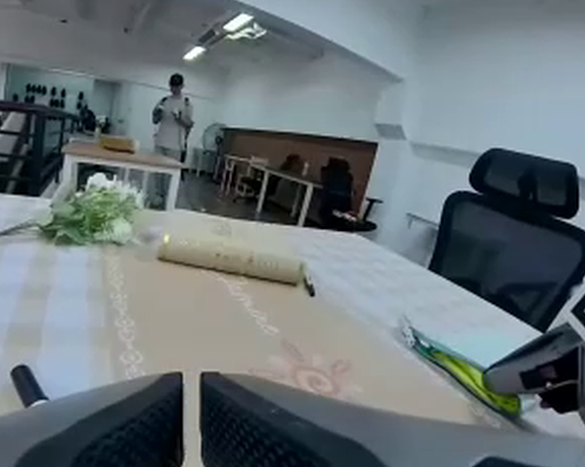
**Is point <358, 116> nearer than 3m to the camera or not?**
No

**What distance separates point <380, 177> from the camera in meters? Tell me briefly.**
Point <380, 177> sits about 4.02m away.

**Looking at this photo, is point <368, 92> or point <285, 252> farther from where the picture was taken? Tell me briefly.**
Probably point <368, 92>.

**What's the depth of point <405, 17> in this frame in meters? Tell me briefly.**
Maybe 3.42m.

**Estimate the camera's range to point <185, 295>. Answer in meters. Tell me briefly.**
It's roughly 0.35m from the lens.

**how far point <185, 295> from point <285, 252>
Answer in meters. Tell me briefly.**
The distance is about 0.19m.

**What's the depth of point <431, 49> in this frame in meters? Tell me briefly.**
Around 3.49m.

